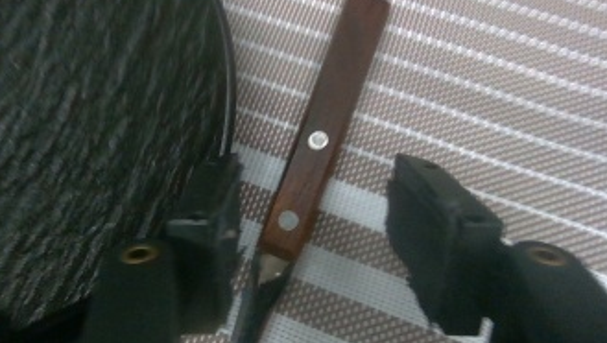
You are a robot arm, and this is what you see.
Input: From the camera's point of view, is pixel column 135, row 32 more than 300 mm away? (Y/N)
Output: N.
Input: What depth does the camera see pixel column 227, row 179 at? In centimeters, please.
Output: 8.5 cm.
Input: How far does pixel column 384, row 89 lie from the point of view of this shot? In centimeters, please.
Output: 14.2 cm.
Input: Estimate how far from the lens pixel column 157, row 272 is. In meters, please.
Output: 0.063 m.
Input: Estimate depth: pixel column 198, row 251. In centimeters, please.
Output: 7.1 cm.
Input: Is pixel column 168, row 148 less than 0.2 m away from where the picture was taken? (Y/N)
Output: Y.
